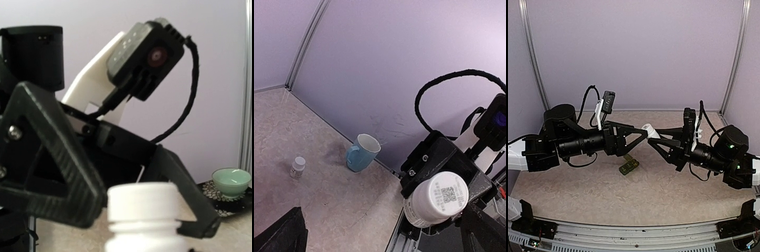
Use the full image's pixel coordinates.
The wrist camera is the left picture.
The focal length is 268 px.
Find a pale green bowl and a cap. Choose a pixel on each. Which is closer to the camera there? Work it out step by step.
Pale green bowl: at (231, 182), depth ≈ 79.7 cm
Cap: at (144, 203), depth ≈ 8.3 cm
Depths: 8.3 < 79.7
Closer to the camera: cap
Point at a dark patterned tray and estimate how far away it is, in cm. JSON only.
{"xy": [245, 200], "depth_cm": 74.0}
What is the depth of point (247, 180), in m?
0.753
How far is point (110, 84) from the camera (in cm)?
19.2
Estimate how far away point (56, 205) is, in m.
0.099
